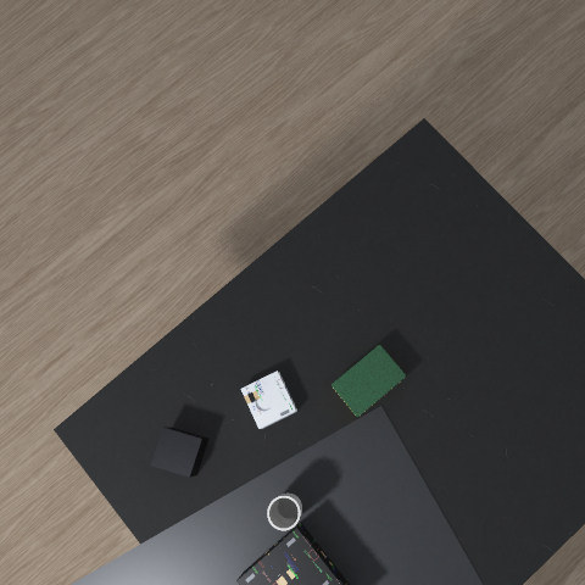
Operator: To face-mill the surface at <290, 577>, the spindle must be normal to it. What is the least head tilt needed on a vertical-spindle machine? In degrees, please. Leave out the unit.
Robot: 0
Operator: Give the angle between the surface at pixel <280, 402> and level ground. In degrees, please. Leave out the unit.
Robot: 0
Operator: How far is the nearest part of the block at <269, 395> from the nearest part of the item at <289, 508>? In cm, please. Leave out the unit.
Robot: 11.0
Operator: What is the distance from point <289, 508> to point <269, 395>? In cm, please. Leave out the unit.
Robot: 18.7
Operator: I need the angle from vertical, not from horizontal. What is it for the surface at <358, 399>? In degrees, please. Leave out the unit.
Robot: 90
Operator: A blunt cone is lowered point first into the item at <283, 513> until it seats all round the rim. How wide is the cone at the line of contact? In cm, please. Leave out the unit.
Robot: 4.4
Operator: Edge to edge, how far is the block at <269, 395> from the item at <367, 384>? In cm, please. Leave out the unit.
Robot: 7.1
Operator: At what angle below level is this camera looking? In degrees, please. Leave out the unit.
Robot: 77
